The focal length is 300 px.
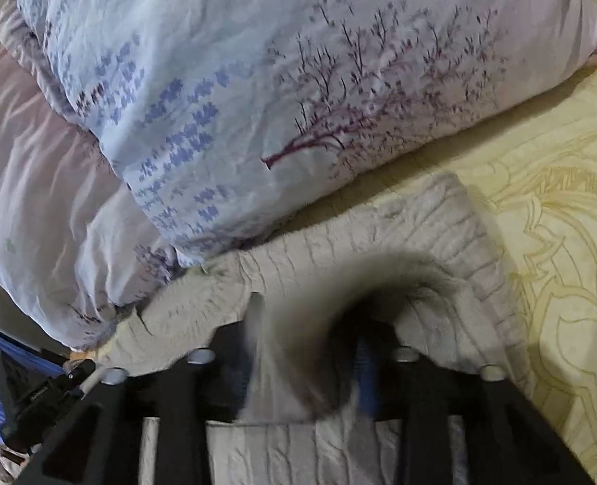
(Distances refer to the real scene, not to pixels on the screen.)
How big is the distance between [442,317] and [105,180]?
0.942ft

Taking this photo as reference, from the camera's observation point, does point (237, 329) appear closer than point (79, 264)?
Yes

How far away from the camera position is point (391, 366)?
74 millimetres

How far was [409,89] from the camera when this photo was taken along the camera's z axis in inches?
4.46

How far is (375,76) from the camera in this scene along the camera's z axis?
11.2 cm

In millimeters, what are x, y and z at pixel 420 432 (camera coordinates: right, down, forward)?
(26, 41, 50)

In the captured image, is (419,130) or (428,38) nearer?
(428,38)

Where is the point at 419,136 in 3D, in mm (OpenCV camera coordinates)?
(63, -55, 140)

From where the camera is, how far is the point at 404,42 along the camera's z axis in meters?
0.098

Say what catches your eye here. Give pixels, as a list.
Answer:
- yellow bedspread [592,249]

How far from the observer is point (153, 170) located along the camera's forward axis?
0.589ft

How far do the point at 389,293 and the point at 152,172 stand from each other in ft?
0.540

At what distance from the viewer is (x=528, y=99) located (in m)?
0.120

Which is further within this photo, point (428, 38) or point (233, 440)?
point (233, 440)

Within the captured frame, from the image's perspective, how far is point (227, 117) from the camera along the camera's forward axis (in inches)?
5.39

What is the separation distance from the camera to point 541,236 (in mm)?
100

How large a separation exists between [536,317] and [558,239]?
36 mm

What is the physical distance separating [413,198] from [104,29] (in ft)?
0.668
